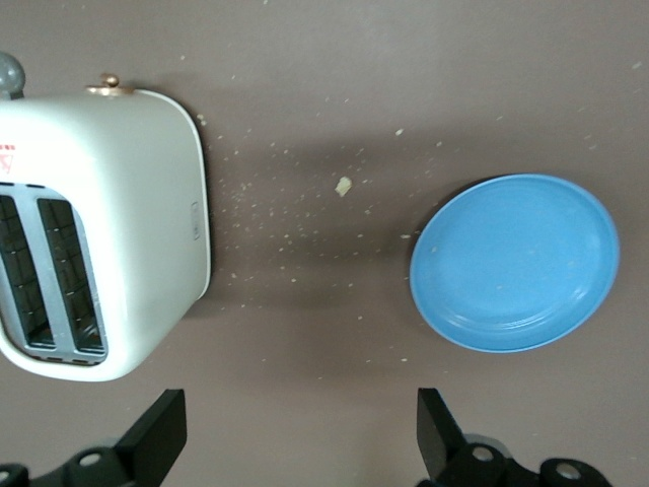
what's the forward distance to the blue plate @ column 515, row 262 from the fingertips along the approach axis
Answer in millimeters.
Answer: About 247 mm.
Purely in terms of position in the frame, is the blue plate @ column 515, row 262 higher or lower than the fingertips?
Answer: Higher.
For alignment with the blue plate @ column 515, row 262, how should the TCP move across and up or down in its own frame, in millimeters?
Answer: Right by 205 mm, up by 26 mm.
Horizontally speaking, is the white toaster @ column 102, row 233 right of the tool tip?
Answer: Nope.
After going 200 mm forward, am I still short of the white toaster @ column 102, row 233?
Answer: Nope.
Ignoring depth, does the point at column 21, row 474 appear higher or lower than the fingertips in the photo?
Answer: Lower.
